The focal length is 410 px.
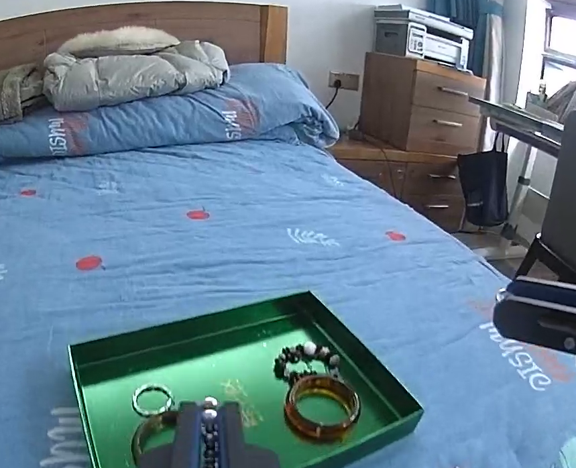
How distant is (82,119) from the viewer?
1.10 metres

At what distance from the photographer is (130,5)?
140.7 centimetres

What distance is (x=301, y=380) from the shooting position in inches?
15.67

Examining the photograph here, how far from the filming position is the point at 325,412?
15.00 inches

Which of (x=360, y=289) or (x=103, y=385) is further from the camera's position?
(x=360, y=289)

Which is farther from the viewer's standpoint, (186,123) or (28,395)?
(186,123)

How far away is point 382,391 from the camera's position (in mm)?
408

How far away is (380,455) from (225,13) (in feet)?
5.64

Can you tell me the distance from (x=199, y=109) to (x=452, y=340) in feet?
3.40

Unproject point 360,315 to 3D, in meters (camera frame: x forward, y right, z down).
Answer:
(0.546, 0.100, 0.107)

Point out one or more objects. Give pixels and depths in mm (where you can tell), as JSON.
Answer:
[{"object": "dark bead bracelet", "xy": [306, 360]}, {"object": "green tray", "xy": [406, 410], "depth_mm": 375}, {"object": "small ring", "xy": [154, 397]}]

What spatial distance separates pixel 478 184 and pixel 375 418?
1651 millimetres

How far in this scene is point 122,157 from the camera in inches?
44.32

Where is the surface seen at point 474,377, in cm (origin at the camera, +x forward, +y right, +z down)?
(45.8, 24.1, 16.5)

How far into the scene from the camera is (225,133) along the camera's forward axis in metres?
1.30

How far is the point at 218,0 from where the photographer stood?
1585 mm

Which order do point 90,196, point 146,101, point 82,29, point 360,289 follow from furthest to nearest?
point 82,29, point 146,101, point 90,196, point 360,289

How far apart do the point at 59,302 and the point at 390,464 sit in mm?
453
